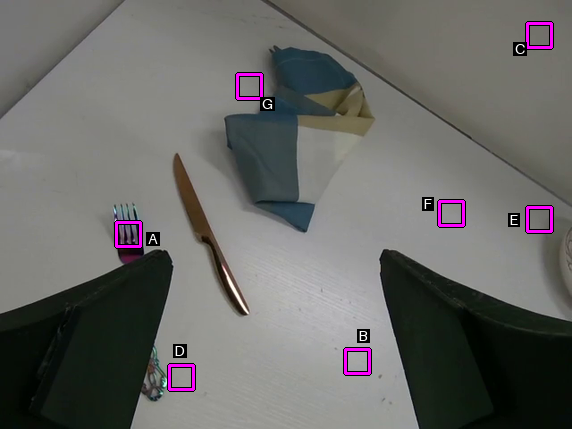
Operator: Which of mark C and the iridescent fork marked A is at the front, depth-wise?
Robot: iridescent fork marked A
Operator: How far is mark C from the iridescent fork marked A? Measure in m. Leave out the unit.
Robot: 0.642
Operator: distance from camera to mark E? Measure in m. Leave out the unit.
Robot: 0.662
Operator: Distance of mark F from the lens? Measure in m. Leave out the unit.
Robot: 0.577
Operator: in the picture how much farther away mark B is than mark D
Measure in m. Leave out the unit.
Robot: 0.076
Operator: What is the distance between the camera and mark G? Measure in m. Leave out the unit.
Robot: 0.513
